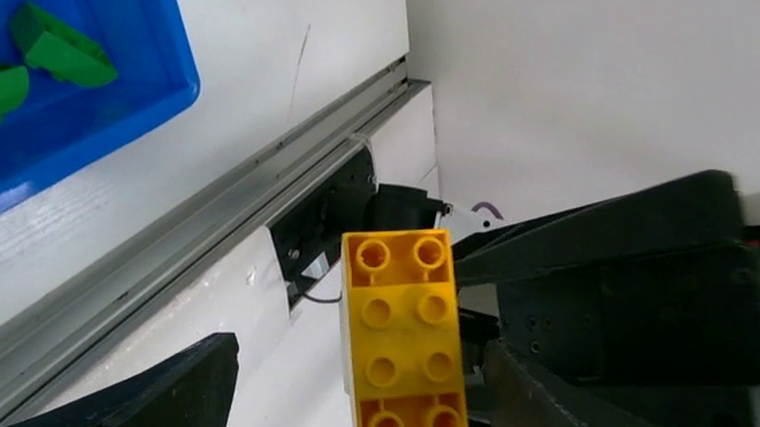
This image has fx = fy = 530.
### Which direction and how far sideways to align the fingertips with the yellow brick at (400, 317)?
1.2 centimeters right.

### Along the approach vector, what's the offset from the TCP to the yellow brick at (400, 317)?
0.5 centimeters.

